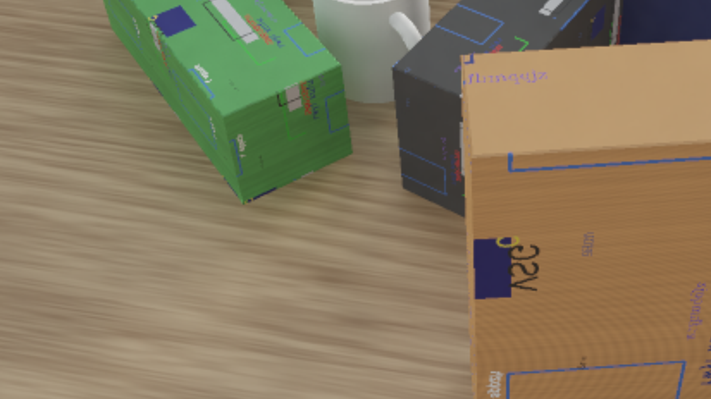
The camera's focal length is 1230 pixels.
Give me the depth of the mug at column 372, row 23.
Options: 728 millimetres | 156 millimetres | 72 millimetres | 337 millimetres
728 millimetres
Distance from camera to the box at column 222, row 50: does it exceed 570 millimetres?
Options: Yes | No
Yes
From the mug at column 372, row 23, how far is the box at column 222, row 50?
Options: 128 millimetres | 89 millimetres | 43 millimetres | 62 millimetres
89 millimetres
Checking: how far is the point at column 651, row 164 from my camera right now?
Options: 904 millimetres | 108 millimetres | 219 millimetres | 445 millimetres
445 millimetres
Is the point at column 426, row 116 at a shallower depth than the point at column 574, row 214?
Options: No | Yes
No
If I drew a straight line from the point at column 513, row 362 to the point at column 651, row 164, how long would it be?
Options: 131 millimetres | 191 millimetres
131 millimetres
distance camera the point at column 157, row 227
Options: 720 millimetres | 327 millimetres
720 millimetres
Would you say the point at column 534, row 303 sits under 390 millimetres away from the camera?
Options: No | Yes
No
